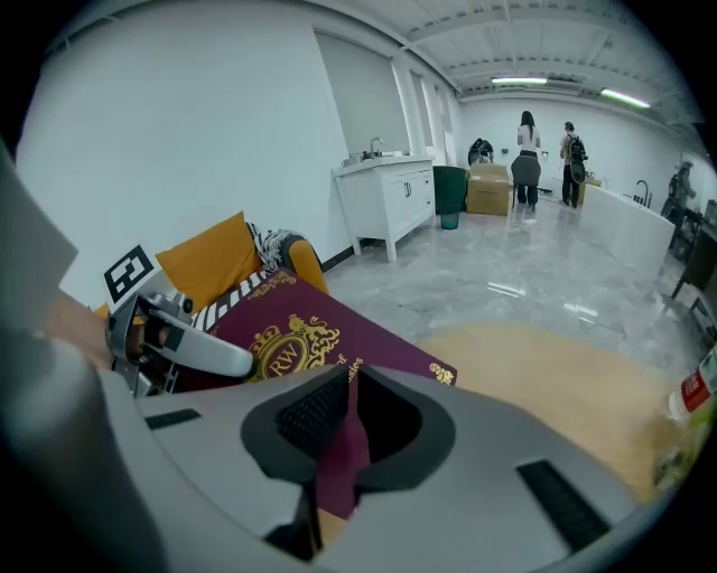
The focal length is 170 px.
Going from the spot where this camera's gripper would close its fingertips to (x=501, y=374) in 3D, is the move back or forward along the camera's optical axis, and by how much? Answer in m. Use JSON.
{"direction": "forward", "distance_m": 0.077}

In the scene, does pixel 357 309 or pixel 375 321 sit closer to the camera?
pixel 375 321

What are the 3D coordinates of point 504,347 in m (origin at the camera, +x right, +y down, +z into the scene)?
(0.241, 0.106, 0.213)

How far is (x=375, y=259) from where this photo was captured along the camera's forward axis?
5.006 feet

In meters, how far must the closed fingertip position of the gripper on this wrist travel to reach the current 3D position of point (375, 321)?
0.840

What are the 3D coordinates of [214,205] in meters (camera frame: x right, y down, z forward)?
(-0.870, -0.475, 0.798)

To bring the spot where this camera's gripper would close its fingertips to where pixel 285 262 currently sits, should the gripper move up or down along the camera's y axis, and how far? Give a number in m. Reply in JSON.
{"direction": "up", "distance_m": 0.132}

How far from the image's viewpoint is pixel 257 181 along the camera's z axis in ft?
3.066

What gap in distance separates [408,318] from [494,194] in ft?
7.260

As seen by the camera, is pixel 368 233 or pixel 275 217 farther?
pixel 368 233

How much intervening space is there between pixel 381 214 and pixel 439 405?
1.308 m

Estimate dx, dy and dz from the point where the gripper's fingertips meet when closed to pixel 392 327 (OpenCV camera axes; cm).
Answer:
(19.6, 18.2, 75.5)

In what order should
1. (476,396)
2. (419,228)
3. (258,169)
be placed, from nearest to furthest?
1. (476,396)
2. (258,169)
3. (419,228)

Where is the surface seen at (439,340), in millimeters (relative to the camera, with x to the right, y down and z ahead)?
(142, 100, 264)

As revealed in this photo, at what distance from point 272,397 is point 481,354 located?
289mm

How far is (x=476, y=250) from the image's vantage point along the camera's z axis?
1273 mm

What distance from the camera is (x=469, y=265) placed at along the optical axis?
1124mm

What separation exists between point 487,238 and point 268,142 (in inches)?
80.26

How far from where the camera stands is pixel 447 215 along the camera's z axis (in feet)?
5.658

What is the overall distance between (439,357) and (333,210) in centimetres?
143.9

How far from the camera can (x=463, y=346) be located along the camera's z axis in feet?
0.790

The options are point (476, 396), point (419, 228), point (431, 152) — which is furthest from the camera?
point (431, 152)

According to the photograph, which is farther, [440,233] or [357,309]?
[440,233]

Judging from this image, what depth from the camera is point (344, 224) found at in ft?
5.051

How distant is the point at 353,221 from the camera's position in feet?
4.823

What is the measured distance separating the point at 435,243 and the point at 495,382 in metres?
1.550

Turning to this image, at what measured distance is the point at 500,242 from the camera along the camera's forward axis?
1.285 meters
